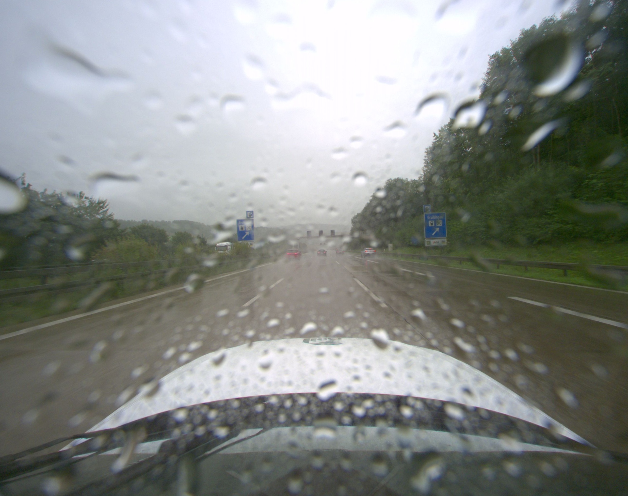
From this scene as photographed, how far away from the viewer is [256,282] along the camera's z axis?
27.5 meters

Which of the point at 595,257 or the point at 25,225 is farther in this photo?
the point at 25,225

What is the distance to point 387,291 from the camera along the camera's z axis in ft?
28.0

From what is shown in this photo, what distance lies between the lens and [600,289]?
8084 millimetres

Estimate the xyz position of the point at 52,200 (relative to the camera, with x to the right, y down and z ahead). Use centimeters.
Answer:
(-3040, -549, 2839)

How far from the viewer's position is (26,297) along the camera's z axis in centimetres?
598

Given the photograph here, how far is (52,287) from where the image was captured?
652cm

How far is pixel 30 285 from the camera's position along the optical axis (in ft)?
22.2

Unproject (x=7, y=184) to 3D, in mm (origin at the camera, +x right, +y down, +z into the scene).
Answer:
(-32526, -6667, 26023)

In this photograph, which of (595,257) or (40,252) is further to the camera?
(40,252)

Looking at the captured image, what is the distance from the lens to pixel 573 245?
13.7 meters

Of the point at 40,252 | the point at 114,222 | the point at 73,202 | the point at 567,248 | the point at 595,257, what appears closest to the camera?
the point at 595,257

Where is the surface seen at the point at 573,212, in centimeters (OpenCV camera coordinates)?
(1511, -201, 1355)

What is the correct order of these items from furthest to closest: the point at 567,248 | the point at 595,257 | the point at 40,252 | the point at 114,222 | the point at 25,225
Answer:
the point at 114,222
the point at 40,252
the point at 25,225
the point at 567,248
the point at 595,257

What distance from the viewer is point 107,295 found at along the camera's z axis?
7847 mm

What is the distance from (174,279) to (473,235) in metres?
25.6

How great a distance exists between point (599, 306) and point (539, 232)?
41.4ft

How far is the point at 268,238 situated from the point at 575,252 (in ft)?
81.8

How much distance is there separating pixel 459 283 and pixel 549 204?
11.9 m

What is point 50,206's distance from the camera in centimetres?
2713

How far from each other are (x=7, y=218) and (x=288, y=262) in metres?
27.4

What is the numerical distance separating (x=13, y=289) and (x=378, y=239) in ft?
182

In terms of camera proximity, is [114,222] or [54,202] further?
[114,222]
